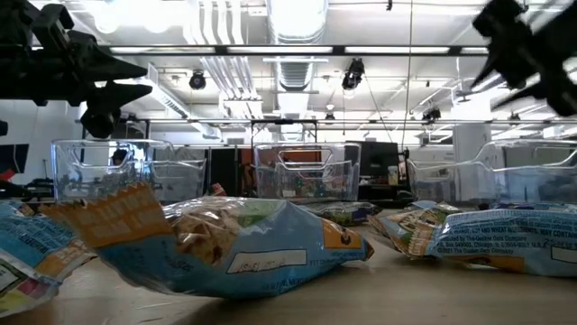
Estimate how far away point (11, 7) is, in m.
0.381
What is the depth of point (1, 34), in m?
0.373
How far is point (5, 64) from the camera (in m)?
0.368
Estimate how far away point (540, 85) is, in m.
0.361
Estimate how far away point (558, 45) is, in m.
0.358
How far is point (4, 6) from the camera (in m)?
0.377
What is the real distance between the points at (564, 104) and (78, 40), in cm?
67.6
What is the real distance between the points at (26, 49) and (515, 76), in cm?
71.2
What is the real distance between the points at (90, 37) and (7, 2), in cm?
9.4
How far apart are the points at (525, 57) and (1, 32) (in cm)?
68.6
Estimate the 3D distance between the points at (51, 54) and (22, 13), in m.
0.128
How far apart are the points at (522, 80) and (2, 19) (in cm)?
72.2
